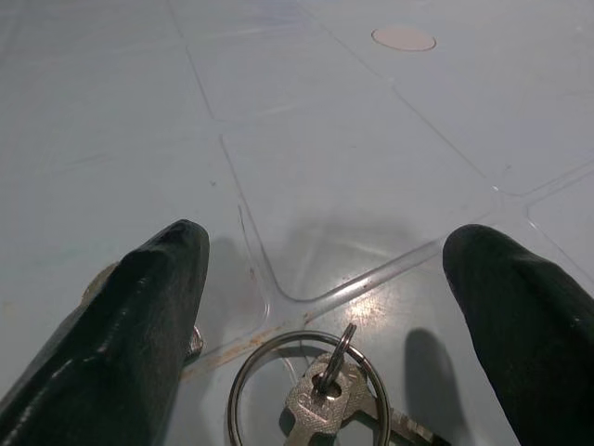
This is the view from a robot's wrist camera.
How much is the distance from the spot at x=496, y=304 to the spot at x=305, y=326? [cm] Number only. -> 5.7
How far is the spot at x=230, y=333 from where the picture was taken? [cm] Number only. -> 11.5
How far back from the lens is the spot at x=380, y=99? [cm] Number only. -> 22.1
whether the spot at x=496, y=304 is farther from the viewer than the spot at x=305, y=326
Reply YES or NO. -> NO.
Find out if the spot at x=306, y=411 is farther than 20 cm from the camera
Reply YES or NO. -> NO.
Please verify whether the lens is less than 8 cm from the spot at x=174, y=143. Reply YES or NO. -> NO.
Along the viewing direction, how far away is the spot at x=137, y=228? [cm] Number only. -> 14.2
